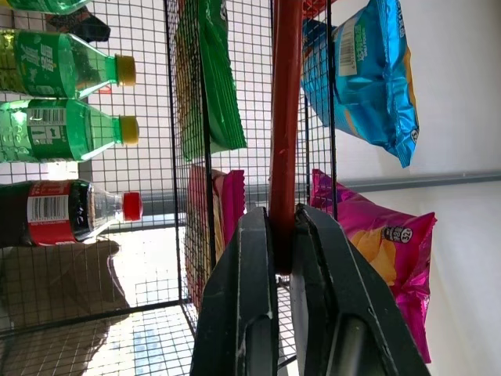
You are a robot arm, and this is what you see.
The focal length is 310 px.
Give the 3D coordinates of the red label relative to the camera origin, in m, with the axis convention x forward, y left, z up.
0.263, 0.171, -0.022
